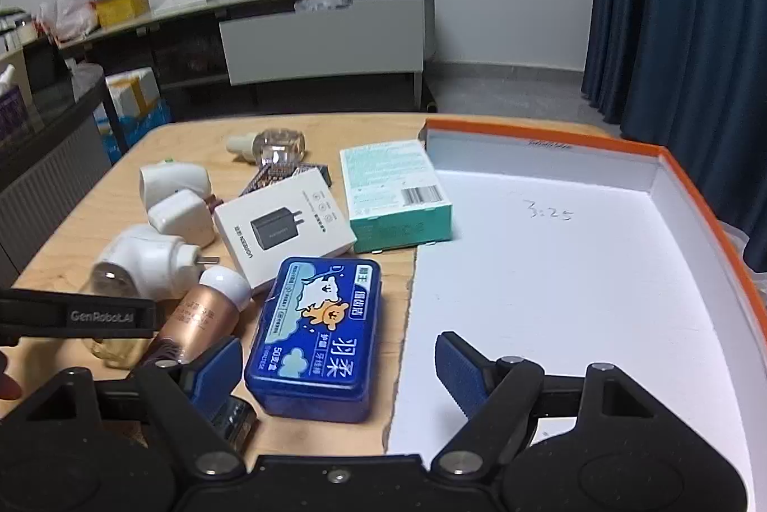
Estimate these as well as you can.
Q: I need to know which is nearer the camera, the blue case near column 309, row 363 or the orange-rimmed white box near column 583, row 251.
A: blue case
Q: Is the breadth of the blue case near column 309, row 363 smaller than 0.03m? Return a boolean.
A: false
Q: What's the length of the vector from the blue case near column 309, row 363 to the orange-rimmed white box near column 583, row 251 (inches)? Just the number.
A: 8
